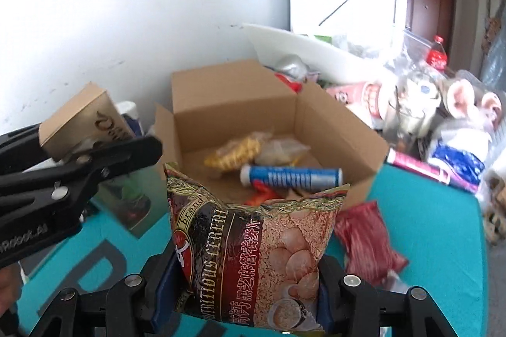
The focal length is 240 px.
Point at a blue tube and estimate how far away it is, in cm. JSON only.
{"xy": [310, 179], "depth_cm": 30.5}
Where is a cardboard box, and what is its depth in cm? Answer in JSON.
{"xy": [223, 103], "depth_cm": 39.9}
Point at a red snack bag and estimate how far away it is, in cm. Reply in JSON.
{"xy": [360, 229], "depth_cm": 26.1}
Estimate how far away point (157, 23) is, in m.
0.47
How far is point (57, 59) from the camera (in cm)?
30.4
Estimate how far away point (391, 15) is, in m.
0.66
